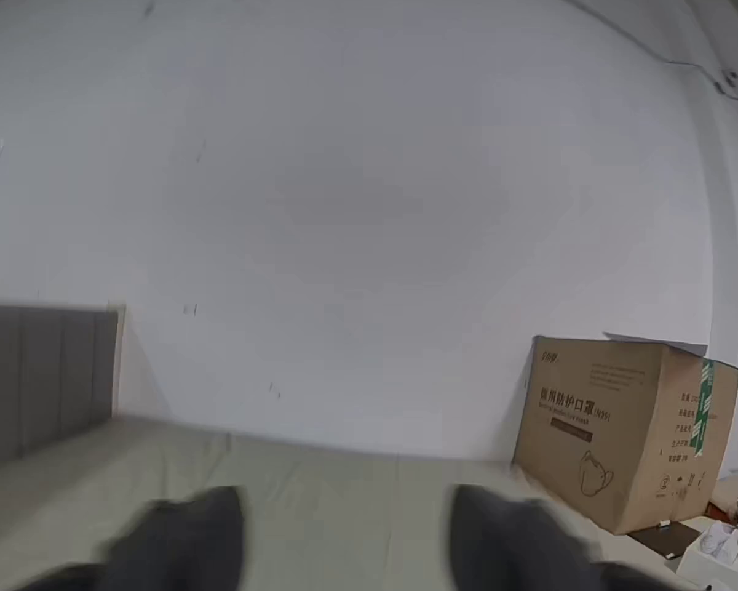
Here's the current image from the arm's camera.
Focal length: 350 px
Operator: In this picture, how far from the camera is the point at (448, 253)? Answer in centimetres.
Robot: 123 cm
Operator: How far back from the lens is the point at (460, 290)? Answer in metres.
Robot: 1.23 m
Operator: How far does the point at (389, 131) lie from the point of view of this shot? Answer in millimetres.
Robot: 1247 mm
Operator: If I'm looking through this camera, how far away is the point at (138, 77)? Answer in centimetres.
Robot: 113 cm
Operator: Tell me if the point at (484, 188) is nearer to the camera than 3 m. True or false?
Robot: true
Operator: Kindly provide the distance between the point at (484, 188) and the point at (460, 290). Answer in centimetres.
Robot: 42 cm
